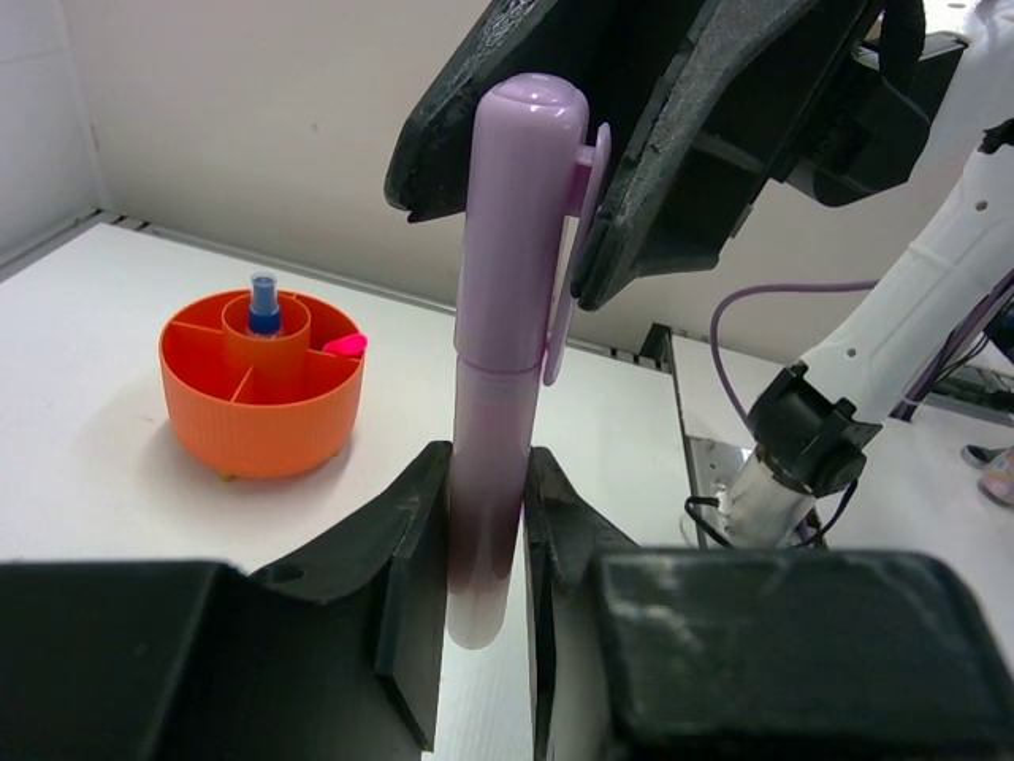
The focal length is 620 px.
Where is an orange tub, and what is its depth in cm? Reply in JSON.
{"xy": [262, 408], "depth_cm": 41.8}
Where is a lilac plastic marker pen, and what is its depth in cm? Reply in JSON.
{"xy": [533, 118], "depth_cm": 8.4}
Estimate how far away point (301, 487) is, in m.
0.49
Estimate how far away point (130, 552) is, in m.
0.42
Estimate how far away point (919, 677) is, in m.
0.03
